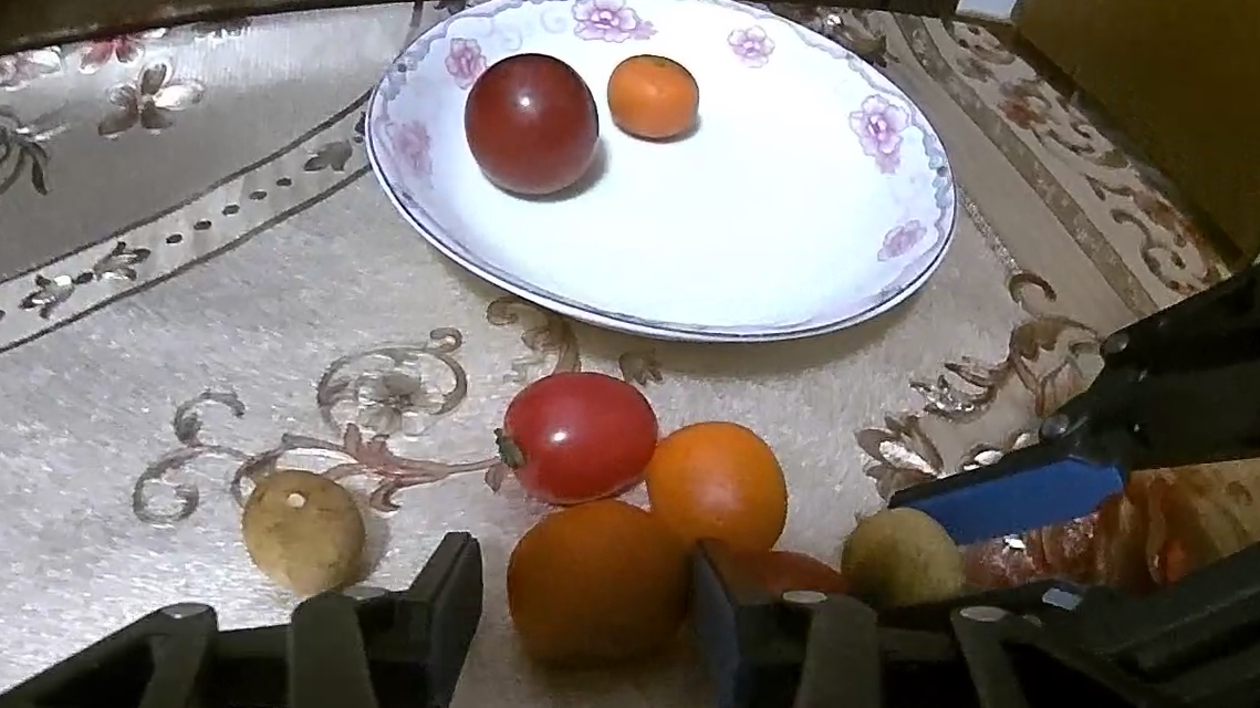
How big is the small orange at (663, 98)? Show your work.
Physical size ≈ 3.1 cm
Edges: (608, 90), (697, 103)
Size in pixels = √((697 − 608)² + (103 − 90)²) = 90 px
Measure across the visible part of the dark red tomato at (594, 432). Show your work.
Physical size ≈ 3.5 cm
Edges: (499, 450), (656, 421)
Size in pixels = √((656 − 499)² + (450 − 421)²) = 160 px
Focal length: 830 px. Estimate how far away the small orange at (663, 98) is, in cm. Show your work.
Distance = focal length × physical size / size in pixels = 830 × 3.1 / 90 = 28.6 cm
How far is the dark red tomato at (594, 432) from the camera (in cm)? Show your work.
Distance = focal length × physical size / size in pixels = 830 × 3.5 / 160 = 18.2 cm
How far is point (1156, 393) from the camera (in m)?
0.140
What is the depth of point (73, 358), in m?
0.197
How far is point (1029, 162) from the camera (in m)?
0.315
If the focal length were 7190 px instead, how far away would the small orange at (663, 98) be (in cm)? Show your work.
Distance = focal length × physical size / size in pixels = 7190 × 3.1 / 90 = 247.7 cm
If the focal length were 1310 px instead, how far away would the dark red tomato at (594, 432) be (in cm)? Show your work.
Distance = focal length × physical size / size in pixels = 1310 × 3.5 / 160 = 28.7 cm
